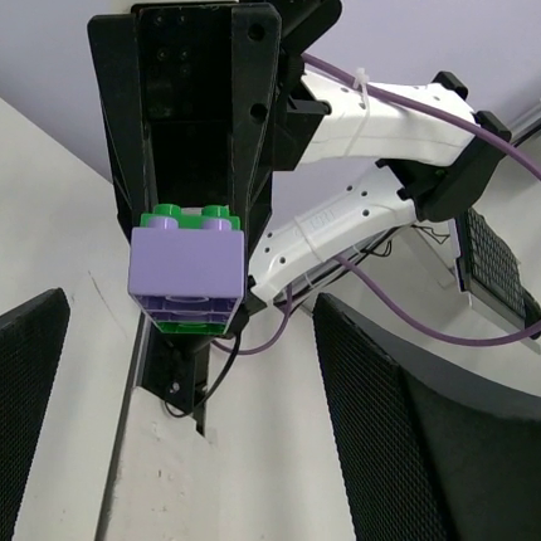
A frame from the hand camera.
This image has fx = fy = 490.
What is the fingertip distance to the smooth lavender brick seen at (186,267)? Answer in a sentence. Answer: Distance is 1.8 cm.
